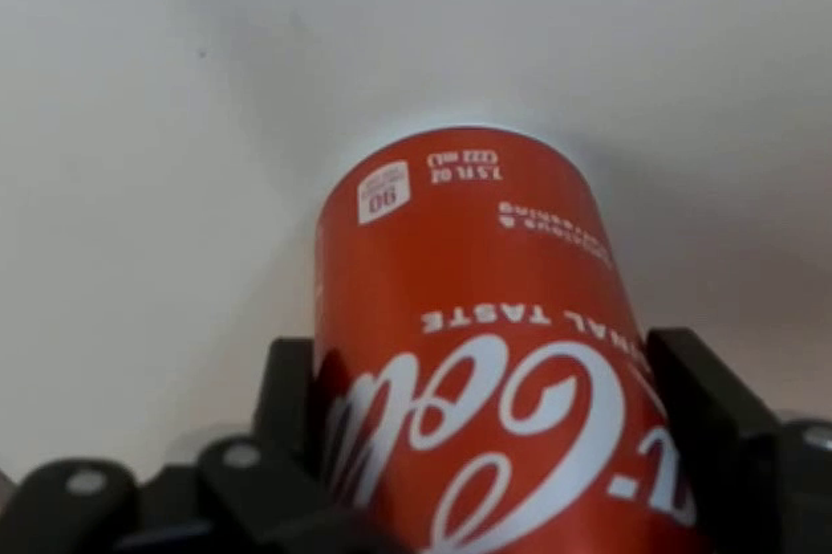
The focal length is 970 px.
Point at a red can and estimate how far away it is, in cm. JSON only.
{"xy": [496, 439], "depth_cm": 12.6}
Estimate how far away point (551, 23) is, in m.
0.17
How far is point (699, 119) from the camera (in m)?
0.18
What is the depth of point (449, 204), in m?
0.16
